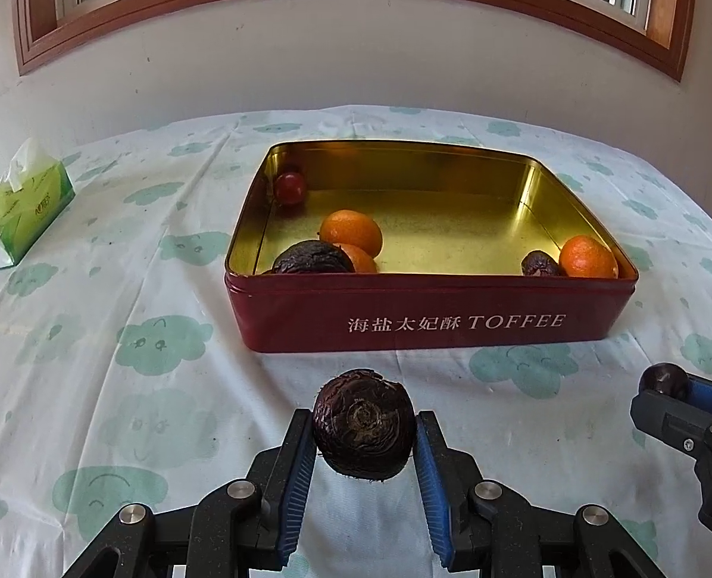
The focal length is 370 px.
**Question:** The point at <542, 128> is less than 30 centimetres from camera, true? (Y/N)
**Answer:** N.

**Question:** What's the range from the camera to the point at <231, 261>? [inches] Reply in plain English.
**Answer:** Looking through the camera, the point at <231, 261> is about 6.8 inches away.

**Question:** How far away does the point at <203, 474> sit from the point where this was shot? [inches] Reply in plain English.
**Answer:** The point at <203, 474> lies at roughly 5.4 inches from the camera.

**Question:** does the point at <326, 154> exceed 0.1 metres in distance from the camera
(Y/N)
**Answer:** Y.

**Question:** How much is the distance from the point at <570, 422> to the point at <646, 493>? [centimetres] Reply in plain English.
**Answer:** Between the point at <570, 422> and the point at <646, 493>, the distance is 6.3 centimetres.

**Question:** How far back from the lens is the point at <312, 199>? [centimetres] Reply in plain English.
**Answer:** The point at <312, 199> has a depth from the camera of 30.8 centimetres.

